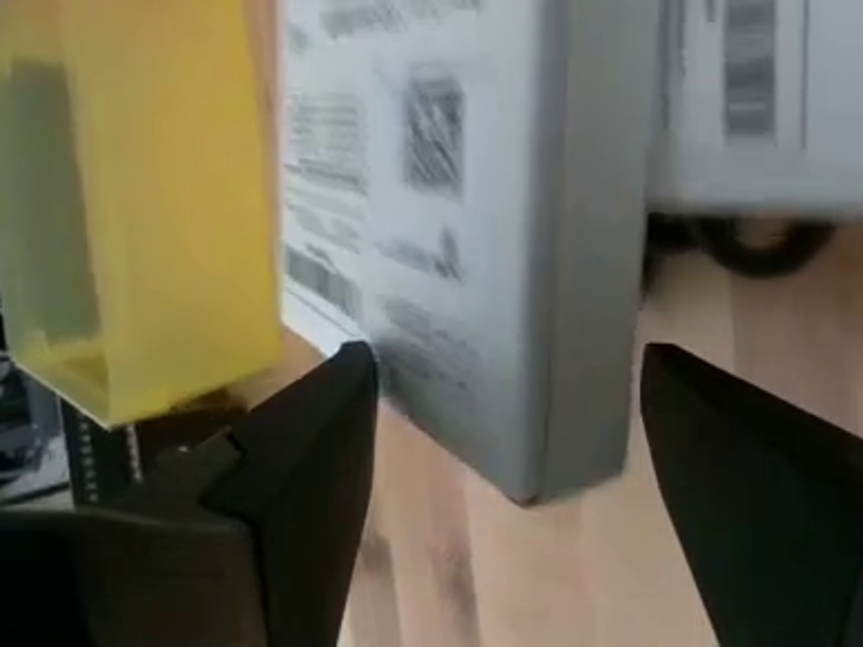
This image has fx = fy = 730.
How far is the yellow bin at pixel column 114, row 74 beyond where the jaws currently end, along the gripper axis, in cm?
15.9cm
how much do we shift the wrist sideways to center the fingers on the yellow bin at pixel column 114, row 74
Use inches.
left 5.0in
